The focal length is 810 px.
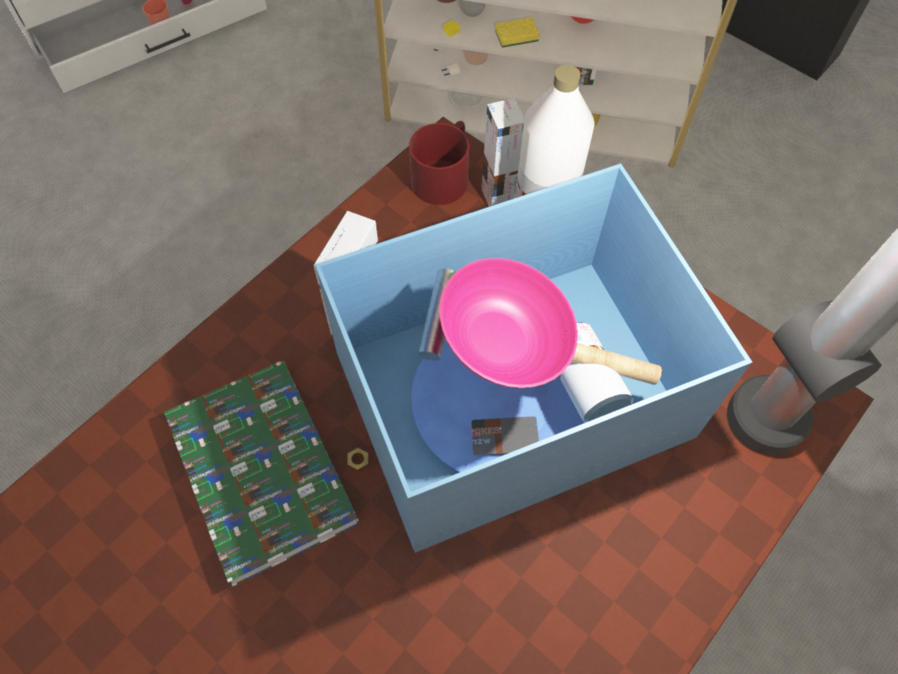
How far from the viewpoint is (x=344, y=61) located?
2.53 metres

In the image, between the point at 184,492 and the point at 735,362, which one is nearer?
the point at 735,362

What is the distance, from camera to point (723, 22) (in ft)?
6.19

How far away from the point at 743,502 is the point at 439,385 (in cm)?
41.8

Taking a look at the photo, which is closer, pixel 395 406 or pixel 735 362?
pixel 735 362

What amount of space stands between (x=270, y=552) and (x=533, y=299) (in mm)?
438

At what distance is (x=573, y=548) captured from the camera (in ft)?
3.29

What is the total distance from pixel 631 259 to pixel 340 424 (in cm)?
44.2

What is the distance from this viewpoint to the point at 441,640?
0.95 m

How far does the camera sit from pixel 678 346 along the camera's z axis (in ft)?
3.36

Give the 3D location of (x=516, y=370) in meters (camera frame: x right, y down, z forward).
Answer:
(0.077, 0.039, 0.936)

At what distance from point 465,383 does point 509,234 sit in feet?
0.69

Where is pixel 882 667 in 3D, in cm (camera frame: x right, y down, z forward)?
(90.5, 68.9, 169.3)

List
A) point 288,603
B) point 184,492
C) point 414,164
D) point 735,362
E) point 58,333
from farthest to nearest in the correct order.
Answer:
point 58,333 > point 414,164 > point 184,492 > point 288,603 > point 735,362

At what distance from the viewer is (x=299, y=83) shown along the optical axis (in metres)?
2.48

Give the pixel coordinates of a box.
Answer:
(502,151)

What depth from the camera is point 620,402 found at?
3.180 feet

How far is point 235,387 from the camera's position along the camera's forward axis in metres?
1.08

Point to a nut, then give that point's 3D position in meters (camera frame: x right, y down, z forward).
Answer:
(355, 454), at (-0.121, 0.151, 1.049)
